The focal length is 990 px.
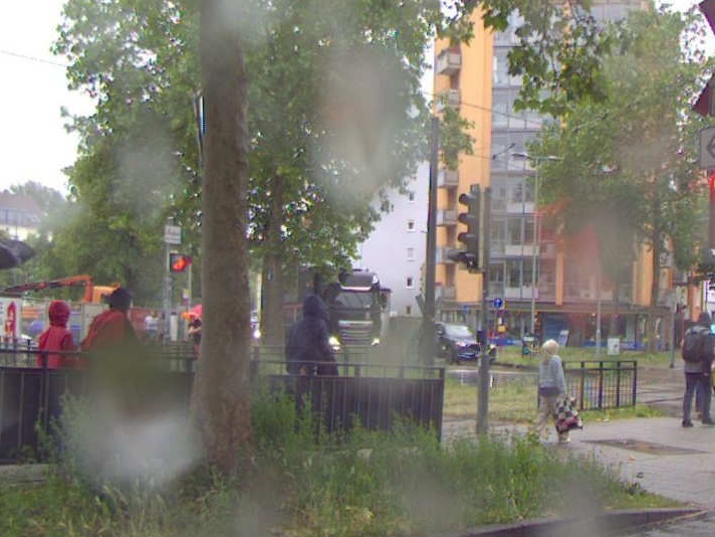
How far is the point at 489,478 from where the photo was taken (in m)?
8.06

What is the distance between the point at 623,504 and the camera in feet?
25.1

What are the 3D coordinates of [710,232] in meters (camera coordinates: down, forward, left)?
(-0.37, 10.75, -3.80)

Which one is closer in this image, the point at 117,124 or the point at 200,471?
the point at 200,471

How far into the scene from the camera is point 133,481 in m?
6.32

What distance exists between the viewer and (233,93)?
7.26 metres

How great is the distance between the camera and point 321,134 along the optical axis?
28.5 m

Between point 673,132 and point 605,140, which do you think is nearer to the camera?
point 673,132

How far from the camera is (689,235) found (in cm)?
1085

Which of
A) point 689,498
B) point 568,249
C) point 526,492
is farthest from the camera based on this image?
point 568,249

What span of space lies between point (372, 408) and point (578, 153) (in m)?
43.0

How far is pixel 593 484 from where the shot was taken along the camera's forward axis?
853cm

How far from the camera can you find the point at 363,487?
7.10 metres

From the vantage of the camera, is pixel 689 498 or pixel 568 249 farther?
pixel 568 249

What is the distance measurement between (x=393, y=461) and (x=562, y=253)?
60982 millimetres

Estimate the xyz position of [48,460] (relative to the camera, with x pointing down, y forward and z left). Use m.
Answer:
(1.19, 6.30, 1.99)

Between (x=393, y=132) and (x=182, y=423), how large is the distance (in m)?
27.1

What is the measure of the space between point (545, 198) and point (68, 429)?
173ft

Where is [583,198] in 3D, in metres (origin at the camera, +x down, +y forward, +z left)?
(-3.83, 57.50, -13.07)

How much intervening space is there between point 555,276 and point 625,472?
57850 mm

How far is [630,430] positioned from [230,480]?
331 inches

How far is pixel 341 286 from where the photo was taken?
46.1 meters

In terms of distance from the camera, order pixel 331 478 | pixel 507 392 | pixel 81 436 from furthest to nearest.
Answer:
pixel 507 392 → pixel 331 478 → pixel 81 436
